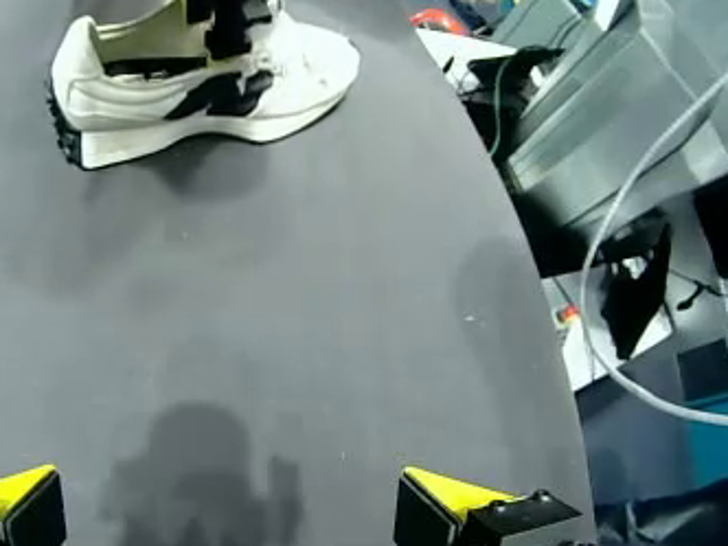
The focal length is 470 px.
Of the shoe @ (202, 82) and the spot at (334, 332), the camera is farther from the spot at (334, 332).
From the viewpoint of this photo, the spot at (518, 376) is 43.2 cm away.
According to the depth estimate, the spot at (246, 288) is 34.7 cm from the camera.
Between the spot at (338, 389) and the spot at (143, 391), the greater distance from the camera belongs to the spot at (338, 389).
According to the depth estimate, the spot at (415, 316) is 40.2 cm from the camera.
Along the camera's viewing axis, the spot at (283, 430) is 31.9 cm out.
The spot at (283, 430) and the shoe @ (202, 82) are 26.7 cm apart.
